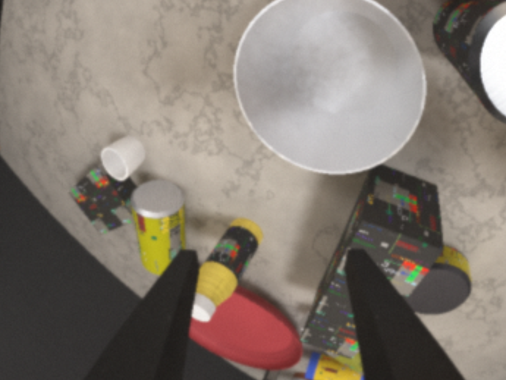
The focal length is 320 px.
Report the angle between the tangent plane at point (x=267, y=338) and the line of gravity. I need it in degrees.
90 degrees
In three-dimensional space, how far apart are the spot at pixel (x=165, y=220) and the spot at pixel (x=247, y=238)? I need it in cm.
9.6 centimeters
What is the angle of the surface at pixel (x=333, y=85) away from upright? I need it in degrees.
90 degrees
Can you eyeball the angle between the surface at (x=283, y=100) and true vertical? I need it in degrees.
16 degrees
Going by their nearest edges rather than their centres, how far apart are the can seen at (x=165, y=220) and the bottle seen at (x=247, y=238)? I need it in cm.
5.3 centimeters
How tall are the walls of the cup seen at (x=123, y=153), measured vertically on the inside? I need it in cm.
3.0 centimeters
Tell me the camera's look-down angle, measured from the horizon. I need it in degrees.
48 degrees
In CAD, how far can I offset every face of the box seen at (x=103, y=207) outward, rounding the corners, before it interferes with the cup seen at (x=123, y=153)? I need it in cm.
2.0 centimeters
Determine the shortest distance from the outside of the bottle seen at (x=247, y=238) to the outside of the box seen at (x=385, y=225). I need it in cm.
8.5 centimeters
